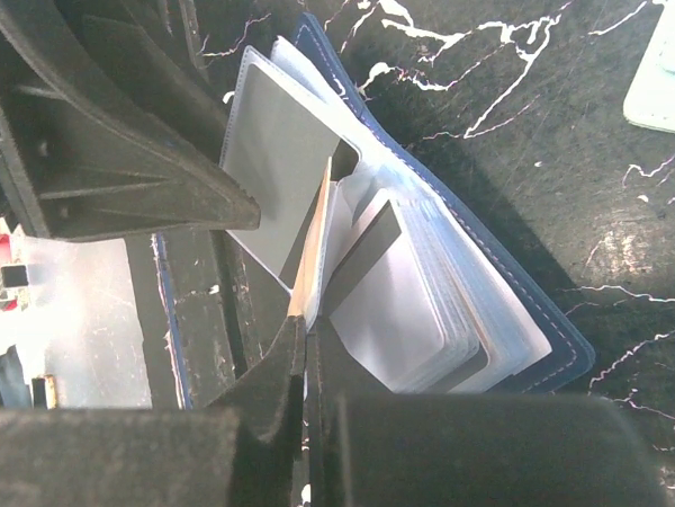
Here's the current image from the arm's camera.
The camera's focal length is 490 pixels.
measured depth of point (174, 74): 17.9 centimetres.
d(point (107, 59), point (77, 314)): 39.5 centimetres.
point (170, 326) depth: 32.9 centimetres.
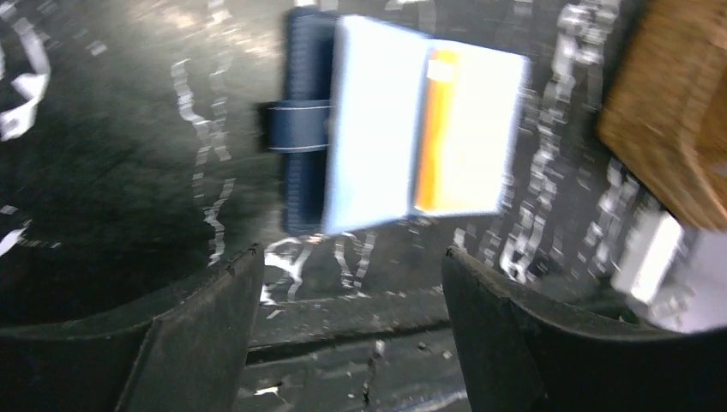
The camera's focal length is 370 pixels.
measured depth of point (142, 52): 13.4 centimetres.
d(point (165, 305), point (122, 246)): 8.1 centimetres.
point (122, 246) depth: 14.7 centimetres.
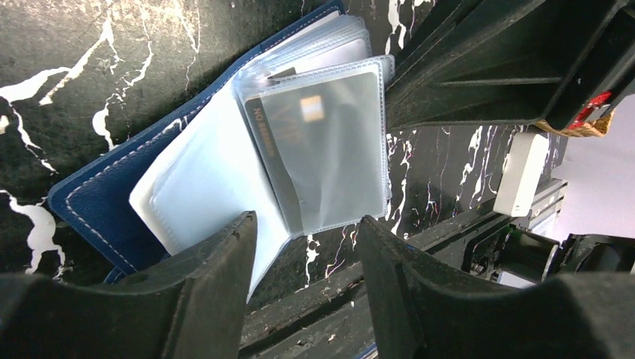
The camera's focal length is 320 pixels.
measured depth of point (555, 20): 11.9 centimetres.
d(point (581, 112), point (441, 250)): 24.0 centimetres.
point (277, 289) depth: 20.0 centimetres.
